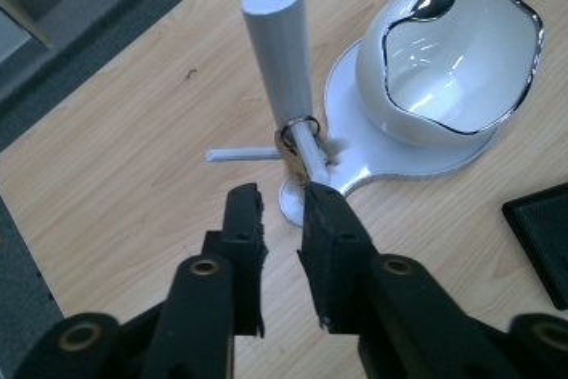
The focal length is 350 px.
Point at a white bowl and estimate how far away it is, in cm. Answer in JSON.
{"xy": [446, 58], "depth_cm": 33.4}
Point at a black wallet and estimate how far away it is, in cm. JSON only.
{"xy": [544, 214], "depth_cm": 29.0}
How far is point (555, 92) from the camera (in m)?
0.33
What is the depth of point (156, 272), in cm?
36.3
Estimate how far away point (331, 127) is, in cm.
35.2
